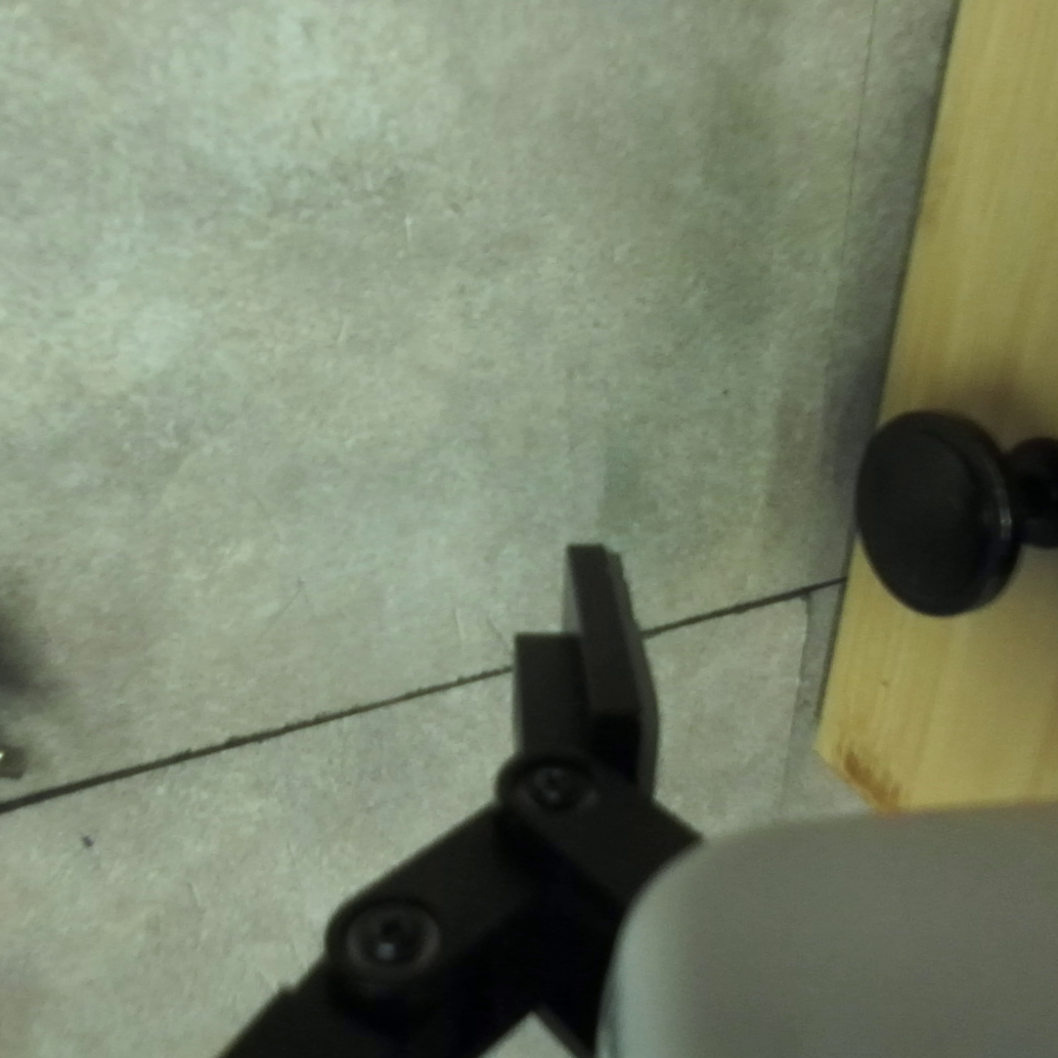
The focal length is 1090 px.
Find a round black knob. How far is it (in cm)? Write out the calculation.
Pixel: (935, 513)
Edges: (943, 616), (989, 435)
Size in the image = √((989 - 943)² + (616 - 435)²) = 187 px
True size ≈ 2.9 cm
Depth = focal length × true size / size in the image = 1090 × 2.9 / 187 = 16.9 cm
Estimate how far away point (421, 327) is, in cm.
16.7
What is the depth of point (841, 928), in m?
0.073
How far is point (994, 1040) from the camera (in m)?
0.065
